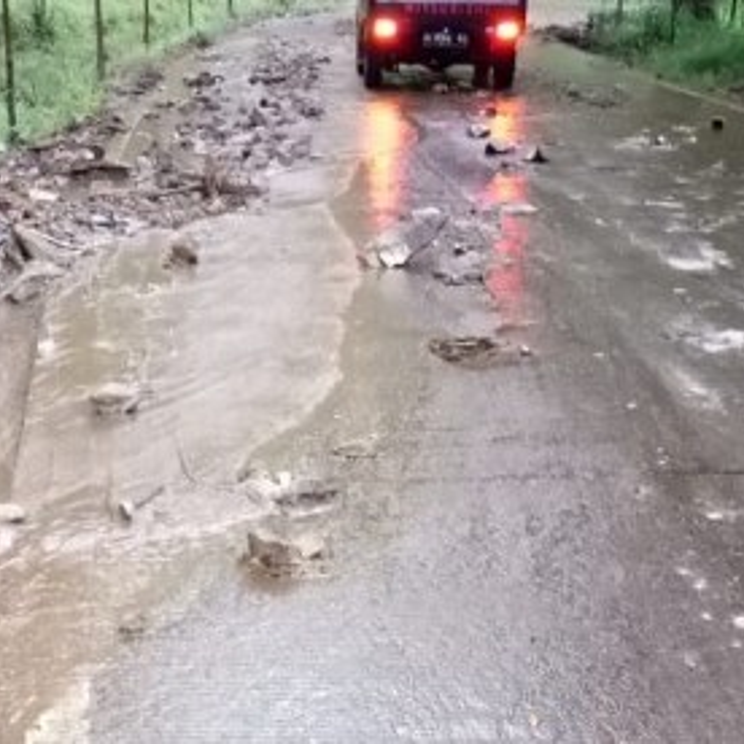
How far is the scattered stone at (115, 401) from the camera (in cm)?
607.4
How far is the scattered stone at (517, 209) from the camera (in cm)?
989.8
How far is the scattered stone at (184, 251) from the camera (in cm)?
842.2
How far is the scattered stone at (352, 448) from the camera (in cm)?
552.3
